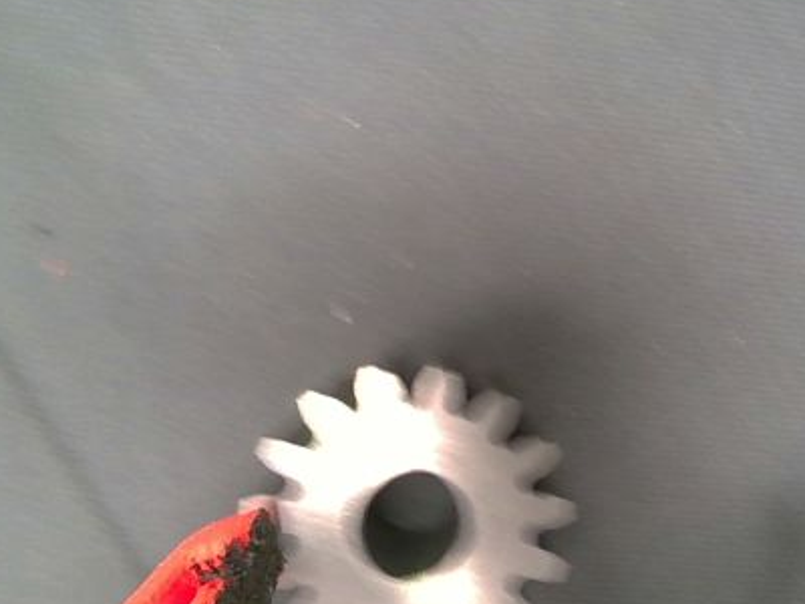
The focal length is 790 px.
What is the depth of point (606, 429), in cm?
12.9
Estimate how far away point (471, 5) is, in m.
0.12
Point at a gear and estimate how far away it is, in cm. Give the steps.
Location: (399, 431)
Edge pixels: (295, 537), (562, 499)
Span in the image = √((562 − 295)² + (537 − 499)²) = 270 px
Real span ≈ 3.5 cm
Distance = focal length × real span / span in the image = 790 × 3.5 / 270 = 10.2 cm
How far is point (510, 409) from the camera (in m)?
0.12
